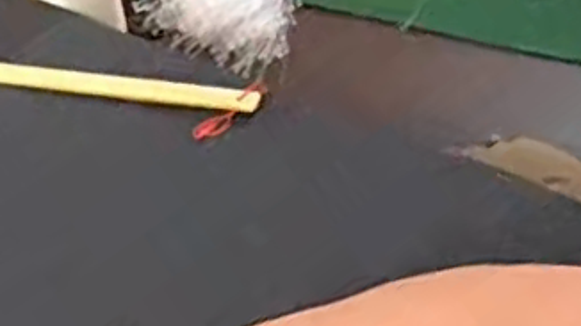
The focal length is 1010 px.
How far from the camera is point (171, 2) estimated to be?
0.890 meters

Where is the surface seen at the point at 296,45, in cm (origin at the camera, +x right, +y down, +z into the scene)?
(0.5, -10.4, 89.3)

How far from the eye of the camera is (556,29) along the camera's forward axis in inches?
37.25

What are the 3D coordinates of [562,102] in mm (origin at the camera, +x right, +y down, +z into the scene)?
(217, -49, 838)

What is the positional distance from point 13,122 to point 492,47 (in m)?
0.447

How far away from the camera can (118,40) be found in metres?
0.767

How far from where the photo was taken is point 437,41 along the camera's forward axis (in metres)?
0.915

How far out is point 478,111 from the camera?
866 mm

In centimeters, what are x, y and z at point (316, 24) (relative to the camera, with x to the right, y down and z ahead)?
(2.2, -12.4, 90.6)

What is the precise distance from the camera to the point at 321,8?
91.8 centimetres

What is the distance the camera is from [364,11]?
934mm

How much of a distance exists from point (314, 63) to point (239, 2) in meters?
0.085

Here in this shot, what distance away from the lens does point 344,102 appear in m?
0.879

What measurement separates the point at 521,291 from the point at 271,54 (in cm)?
62.1

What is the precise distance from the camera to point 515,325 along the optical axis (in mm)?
270

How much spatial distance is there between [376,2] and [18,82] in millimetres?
389
